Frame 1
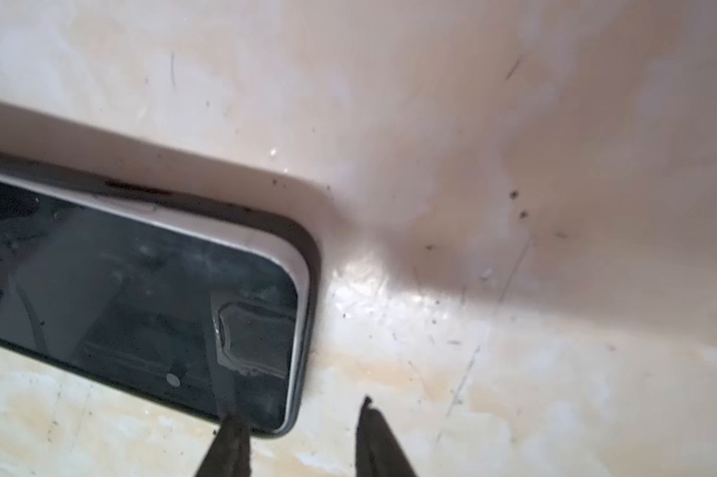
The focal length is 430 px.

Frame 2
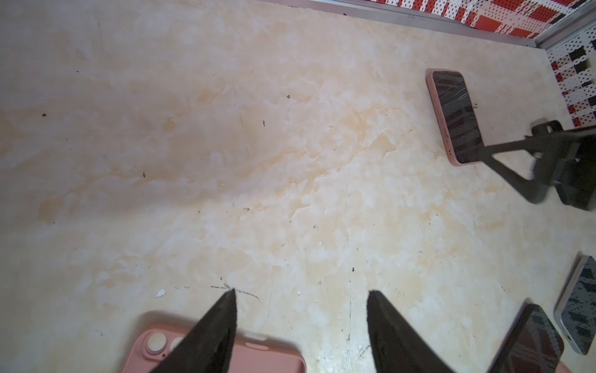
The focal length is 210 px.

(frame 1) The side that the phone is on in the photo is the left.
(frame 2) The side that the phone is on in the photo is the right.
